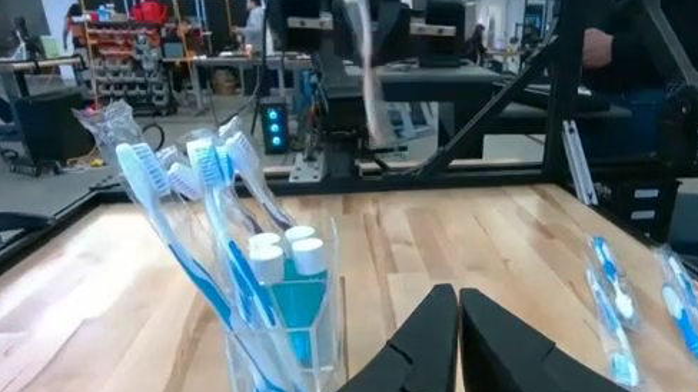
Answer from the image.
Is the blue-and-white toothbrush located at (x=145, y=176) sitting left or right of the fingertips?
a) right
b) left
b
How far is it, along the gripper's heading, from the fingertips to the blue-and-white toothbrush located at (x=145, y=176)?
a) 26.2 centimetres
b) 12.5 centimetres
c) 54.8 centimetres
b
